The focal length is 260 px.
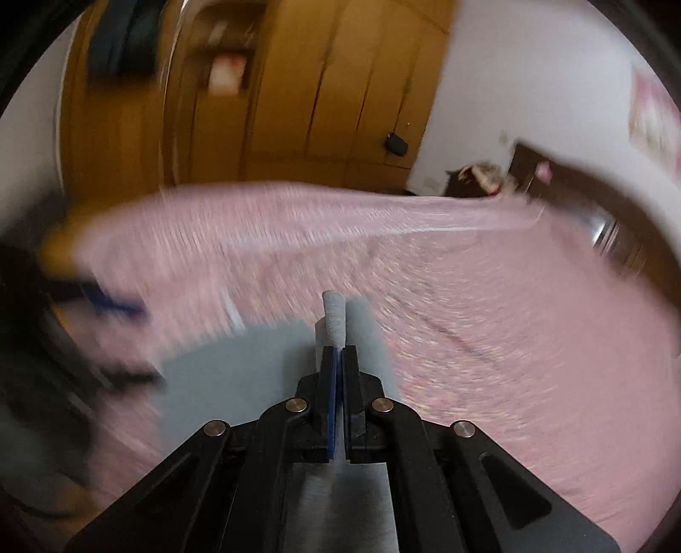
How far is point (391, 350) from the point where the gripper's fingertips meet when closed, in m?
0.165

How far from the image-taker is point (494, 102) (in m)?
1.519

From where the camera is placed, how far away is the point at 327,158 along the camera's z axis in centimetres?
192.6

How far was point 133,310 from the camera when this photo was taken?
0.230m

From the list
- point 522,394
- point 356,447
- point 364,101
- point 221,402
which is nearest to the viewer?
point 356,447

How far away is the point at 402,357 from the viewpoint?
27.6 centimetres

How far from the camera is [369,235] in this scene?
500 mm

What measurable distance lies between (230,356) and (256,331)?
0.042 meters

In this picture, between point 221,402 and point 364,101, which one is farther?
point 364,101

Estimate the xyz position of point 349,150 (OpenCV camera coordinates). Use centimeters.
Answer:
(6.5, -113.1, 197.5)

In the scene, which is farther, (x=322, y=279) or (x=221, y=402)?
(x=322, y=279)

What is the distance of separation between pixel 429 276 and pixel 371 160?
2.058m

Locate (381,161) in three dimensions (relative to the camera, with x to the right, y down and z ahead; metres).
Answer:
(0.371, -1.159, 2.219)

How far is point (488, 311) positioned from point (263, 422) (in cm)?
40.5

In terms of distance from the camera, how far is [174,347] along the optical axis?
21.9cm

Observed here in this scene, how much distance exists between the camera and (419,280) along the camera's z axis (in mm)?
408

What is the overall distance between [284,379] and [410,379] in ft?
0.412

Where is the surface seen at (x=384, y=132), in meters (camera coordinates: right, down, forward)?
(0.388, -1.376, 2.036)

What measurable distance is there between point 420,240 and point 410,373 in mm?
350

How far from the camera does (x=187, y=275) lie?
29.5cm

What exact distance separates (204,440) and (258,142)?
1919 mm

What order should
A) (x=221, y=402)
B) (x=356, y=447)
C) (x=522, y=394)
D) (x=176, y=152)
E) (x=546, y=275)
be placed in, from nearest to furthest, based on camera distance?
1. (x=356, y=447)
2. (x=221, y=402)
3. (x=522, y=394)
4. (x=546, y=275)
5. (x=176, y=152)

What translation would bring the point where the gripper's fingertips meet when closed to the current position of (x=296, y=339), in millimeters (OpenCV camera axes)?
(-47, 17, 133)

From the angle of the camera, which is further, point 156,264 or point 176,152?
point 176,152

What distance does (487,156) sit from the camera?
175.9cm

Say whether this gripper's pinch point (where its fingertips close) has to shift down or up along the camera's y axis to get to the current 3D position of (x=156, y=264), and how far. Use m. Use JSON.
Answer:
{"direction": "up", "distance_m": 0.066}

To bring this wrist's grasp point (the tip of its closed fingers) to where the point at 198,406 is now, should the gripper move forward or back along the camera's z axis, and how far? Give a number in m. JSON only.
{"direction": "forward", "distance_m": 0.050}
